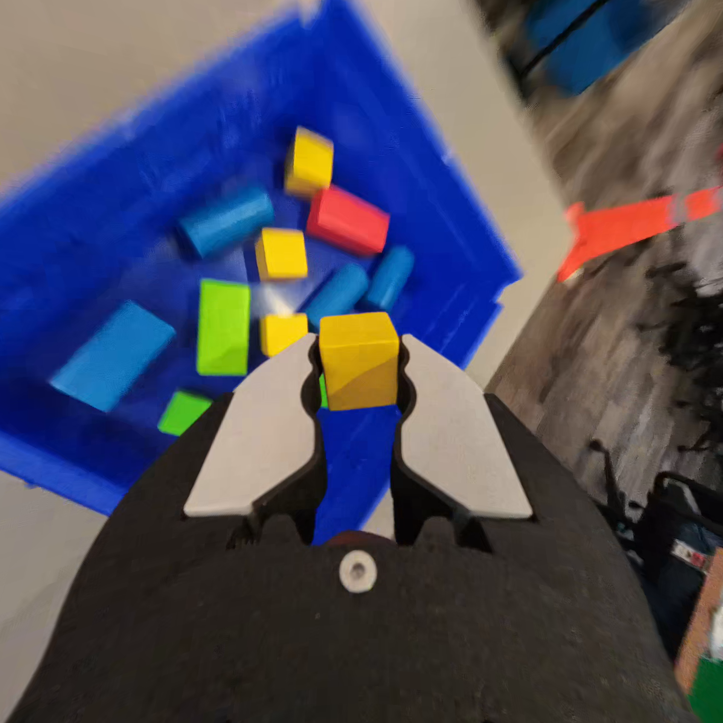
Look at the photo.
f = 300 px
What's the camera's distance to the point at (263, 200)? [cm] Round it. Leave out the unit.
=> 21
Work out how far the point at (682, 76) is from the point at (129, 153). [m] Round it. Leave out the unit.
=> 3.77
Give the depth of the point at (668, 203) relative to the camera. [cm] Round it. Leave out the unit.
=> 123
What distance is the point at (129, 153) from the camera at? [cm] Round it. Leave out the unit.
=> 13
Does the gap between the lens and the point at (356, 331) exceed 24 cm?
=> no
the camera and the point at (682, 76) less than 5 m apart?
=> yes
